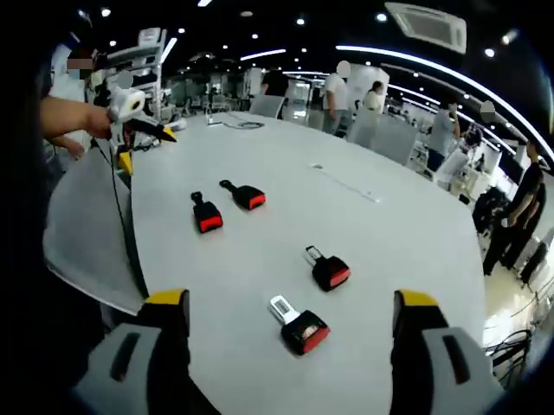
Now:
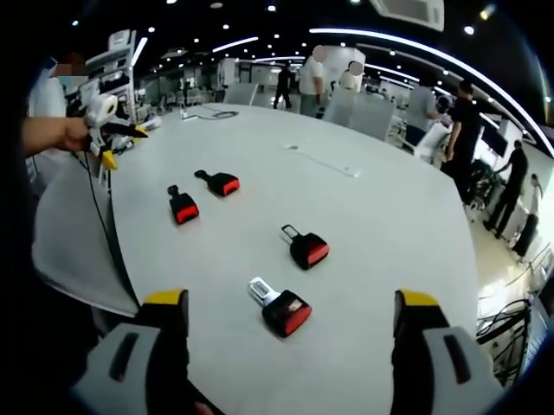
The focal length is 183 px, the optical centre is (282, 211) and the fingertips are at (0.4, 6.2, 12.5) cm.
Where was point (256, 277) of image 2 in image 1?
[278, 295]
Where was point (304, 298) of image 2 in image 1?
[323, 319]
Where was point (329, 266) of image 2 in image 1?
[349, 289]
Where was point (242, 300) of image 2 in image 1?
[262, 317]
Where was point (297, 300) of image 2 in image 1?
[317, 321]
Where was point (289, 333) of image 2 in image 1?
[306, 351]
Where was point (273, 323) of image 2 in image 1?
[291, 341]
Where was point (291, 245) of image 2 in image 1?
[314, 267]
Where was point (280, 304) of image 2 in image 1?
[299, 324]
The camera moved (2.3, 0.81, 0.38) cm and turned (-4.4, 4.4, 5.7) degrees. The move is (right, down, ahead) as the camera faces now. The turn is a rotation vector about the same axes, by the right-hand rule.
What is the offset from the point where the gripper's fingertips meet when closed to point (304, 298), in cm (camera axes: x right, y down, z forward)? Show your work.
In image 1: (323, 319)
Lens distortion: too large to triangulate
Depth by eye ≈ 23.2 cm
Right of the camera ≈ 3.0 cm
Down from the camera ≈ 12.1 cm
From the fingertips = (right, down, depth) - fingertips = (3.0, 12.1, 23.2) - (0.4, 6.2, 12.5) = (2.6, 5.9, 10.7) cm
Between the fingers? no
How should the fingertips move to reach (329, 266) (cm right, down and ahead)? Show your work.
In image 1: (349, 289)
Lens distortion: too large to triangulate
Depth by eye ≈ 27.5 cm
Right of the camera ≈ 7.4 cm
Down from the camera ≈ 8.8 cm
From the fingertips = (right, down, depth) - fingertips = (7.4, 8.8, 27.5) - (0.4, 6.2, 12.5) = (7.0, 2.6, 15.0) cm
Between the fingers? no
